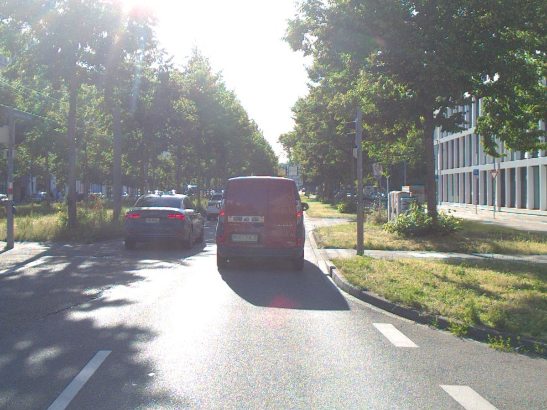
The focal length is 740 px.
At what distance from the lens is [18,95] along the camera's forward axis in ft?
141

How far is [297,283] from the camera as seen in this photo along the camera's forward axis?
41.5 feet

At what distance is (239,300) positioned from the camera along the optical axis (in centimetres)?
1062

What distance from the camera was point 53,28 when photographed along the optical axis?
21.7 metres

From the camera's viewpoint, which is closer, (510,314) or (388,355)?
(388,355)

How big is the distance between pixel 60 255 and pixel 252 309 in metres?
8.31

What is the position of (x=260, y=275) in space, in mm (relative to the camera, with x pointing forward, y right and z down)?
(13487, -248, 1232)

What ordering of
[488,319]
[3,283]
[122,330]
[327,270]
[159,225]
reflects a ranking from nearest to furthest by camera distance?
[122,330] → [488,319] → [3,283] → [327,270] → [159,225]

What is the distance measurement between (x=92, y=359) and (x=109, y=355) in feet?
0.54

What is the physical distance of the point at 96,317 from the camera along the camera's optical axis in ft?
29.1

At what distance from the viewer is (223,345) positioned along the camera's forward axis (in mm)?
7433

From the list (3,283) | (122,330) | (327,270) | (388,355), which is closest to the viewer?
(388,355)

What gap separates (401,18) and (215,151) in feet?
140

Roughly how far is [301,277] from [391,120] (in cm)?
1146

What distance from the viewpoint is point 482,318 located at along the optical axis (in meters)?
8.76

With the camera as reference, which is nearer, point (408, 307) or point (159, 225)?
point (408, 307)

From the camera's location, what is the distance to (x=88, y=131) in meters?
60.4

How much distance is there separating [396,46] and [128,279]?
10339 mm

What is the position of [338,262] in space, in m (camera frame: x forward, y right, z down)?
(14.58, 1.27, 1.09)

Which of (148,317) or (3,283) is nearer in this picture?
(148,317)

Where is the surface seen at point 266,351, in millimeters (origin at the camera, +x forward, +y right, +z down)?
(7228, -69, 1365)

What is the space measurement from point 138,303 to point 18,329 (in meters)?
2.21

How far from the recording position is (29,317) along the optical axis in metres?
8.73
